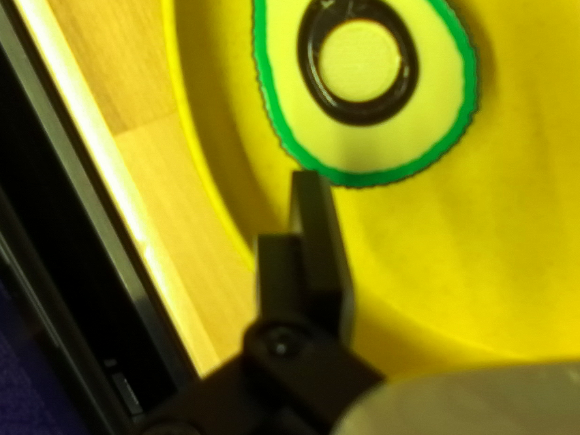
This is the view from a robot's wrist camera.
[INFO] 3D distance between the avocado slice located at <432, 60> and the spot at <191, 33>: 2.2 inches
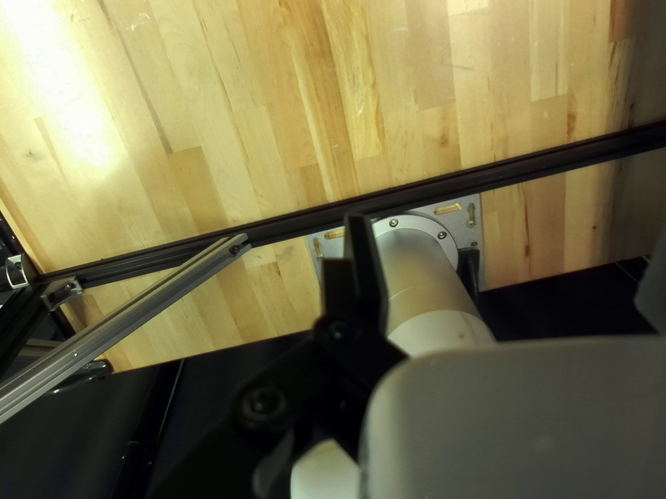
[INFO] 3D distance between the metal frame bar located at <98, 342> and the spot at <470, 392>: 14.8 inches
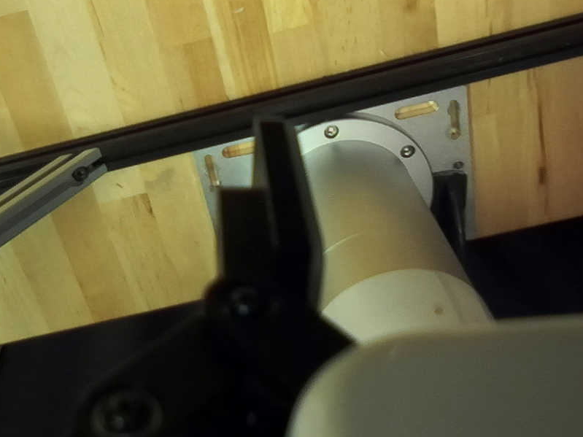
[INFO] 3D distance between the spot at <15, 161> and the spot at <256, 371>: 17.5 inches
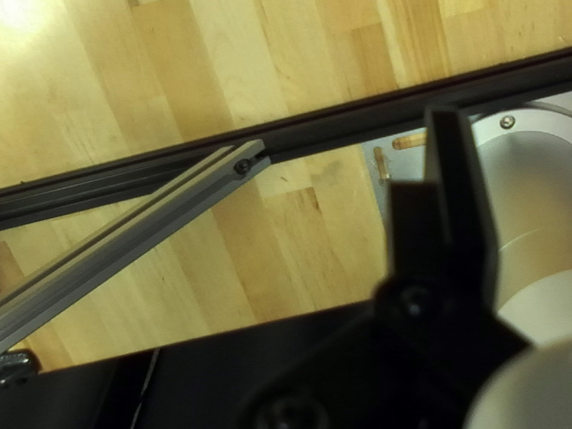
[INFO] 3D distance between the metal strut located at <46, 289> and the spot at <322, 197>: 7.8 inches
